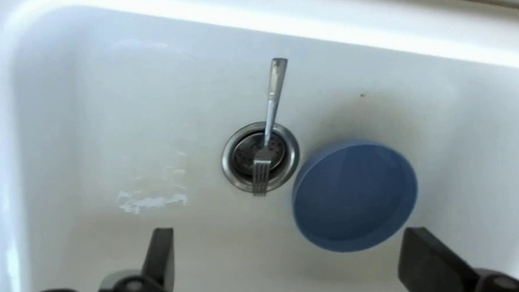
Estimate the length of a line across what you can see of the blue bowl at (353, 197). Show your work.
Physical span ≈ 17.7 cm
Edges: (292, 200), (418, 192)
Apparent span = √((418 − 292)² + (200 − 192)²) = 126 px
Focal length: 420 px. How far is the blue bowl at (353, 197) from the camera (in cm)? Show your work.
Distance = focal length × physical span / apparent span = 420 × 17.7 / 126 = 59.0 cm
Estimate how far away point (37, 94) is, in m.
0.401
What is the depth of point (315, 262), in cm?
72.8
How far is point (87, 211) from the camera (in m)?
0.617
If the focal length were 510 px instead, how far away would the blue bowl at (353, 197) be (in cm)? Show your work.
Distance = focal length × physical span / apparent span = 510 × 17.7 / 126 = 71.6 cm
